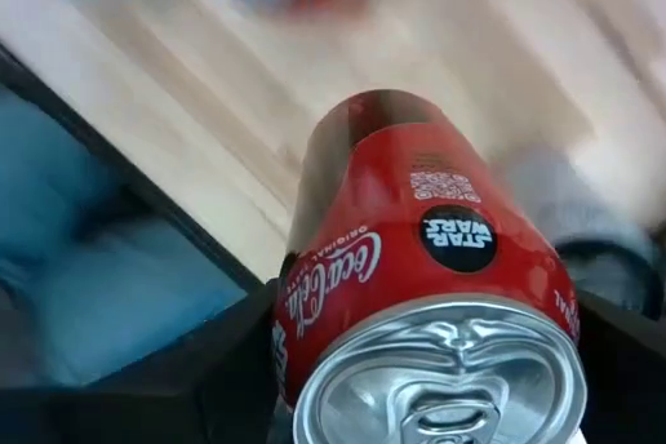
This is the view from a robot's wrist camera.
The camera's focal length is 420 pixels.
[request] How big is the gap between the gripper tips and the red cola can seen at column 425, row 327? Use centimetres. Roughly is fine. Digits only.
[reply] 5
